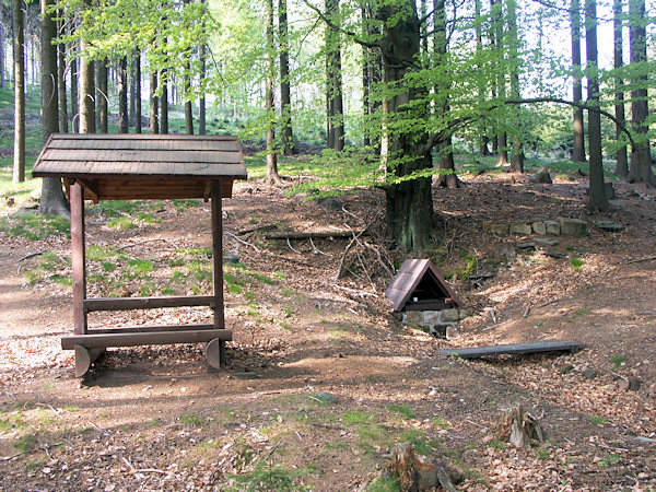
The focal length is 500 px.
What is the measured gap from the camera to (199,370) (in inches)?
246

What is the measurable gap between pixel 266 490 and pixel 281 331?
13.8 feet

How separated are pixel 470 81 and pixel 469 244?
16.7 ft

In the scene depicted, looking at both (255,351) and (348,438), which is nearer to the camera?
(348,438)

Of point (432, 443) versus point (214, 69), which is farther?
point (214, 69)

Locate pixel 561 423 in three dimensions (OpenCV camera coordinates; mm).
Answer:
(2650, 2017, 5672)

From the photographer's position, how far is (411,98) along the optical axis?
11555mm

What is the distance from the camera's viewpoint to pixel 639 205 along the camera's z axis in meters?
15.6

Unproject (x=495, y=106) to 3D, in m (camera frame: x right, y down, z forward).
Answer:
(3.26, -2.71, 9.70)

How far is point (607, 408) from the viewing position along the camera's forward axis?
6.44 meters

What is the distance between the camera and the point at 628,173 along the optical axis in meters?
21.5

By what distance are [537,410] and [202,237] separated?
8469mm

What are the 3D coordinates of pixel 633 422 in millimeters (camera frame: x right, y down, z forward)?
(3646, 2107, 5961)

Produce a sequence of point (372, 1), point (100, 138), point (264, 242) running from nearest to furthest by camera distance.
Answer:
1. point (100, 138)
2. point (372, 1)
3. point (264, 242)

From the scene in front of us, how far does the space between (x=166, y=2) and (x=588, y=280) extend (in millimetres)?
10790

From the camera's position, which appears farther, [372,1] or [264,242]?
[264,242]

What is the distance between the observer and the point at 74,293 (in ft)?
19.2

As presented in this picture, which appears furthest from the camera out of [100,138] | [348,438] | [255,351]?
[255,351]

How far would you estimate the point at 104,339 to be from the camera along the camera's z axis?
18.5 feet

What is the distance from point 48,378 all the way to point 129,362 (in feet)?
3.12

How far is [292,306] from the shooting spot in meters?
9.30

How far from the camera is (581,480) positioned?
435 centimetres

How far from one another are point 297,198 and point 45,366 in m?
10.3
